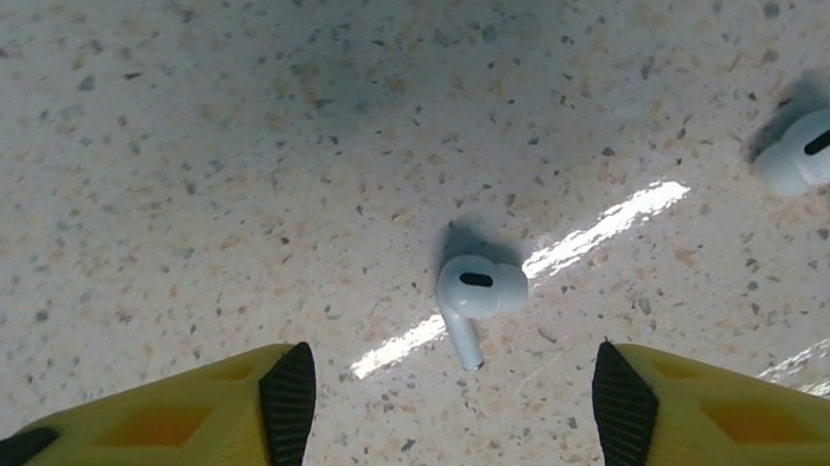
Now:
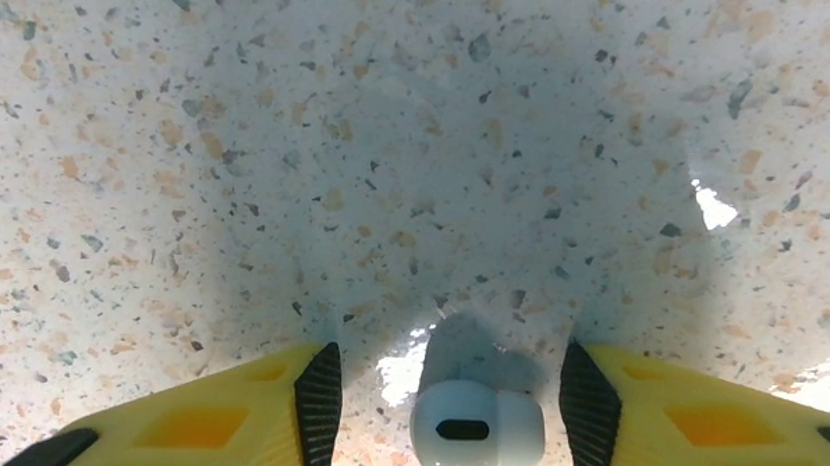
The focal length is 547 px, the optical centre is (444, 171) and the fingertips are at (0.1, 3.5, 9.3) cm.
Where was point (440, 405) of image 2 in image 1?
[461, 266]
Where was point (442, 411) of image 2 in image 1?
[462, 268]
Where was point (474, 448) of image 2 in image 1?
[483, 293]
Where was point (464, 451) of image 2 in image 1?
[477, 294]
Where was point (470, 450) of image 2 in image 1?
[481, 293]
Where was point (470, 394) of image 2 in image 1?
[479, 261]
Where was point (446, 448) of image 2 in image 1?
[465, 292]
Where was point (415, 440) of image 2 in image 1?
[445, 289]
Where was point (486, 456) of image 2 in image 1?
[491, 300]
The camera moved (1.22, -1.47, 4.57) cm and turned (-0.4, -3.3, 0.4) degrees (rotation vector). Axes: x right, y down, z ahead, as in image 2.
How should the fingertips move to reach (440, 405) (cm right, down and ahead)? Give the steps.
In image 1: (461, 266)
Lens distortion: small
With the camera's turn undone = (461, 266) rotated by (0.4, 3.3, -0.4) degrees = (493, 262)
Shift in y = 262 − 405 = -143 px
Pixels from centre = 262 − 171 = 91 px
Depth = (focal length × move down − pixels from centre × move ahead) ÷ shift = (547 × (-1.47) − 91 × 4.57) ÷ (-143) = (-804.09 − 415.87) ÷ (-143) = -1219.96 ÷ (-143) = 8.5 cm
Right of the camera = (x − centre x) × depth ÷ focal length = (440 − 444) × 8.5 ÷ 547 = -0.1 cm
Down from the camera = (y − centre y) × depth ÷ focal length = (405 − 171) × 8.5 ÷ 547 = 3.6 cm
Offset = (right, down, depth) − fingertips = (-0.1, 3.6, 8.5) − (0.1, 3.5, 9.3) = (-0.2, 0.1, -0.8) cm
Is that point where the fingertips would close? yes
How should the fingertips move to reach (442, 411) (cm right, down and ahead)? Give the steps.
In image 1: (462, 268)
Lens distortion: small
With the camera's turn undone = (462, 268) rotated by (0.4, 3.3, -0.4) degrees = (494, 264)
Shift in y = 264 − 411 = -147 px
Pixels from centre = 264 − 171 = 93 px
Depth = (focal length × move down − pixels from centre × move ahead) ÷ shift = (547 × (-1.47) − 93 × 4.57) ÷ (-147) = (-804.09 − 425.01) ÷ (-147) = -1229.1 ÷ (-147) = 8.4 cm
Right of the camera = (x − centre x) × depth ÷ focal length = (442 − 444) × 8.4 ÷ 547 = 0.0 cm
Down from the camera = (y − centre y) × depth ÷ focal length = (411 − 171) × 8.4 ÷ 547 = 3.7 cm
Offset = (right, down, depth) − fingertips = (0.0, 3.7, 8.4) − (0.1, 3.5, 9.3) = (-0.1, 0.2, -0.9) cm
Is that point where the fingertips would close? yes
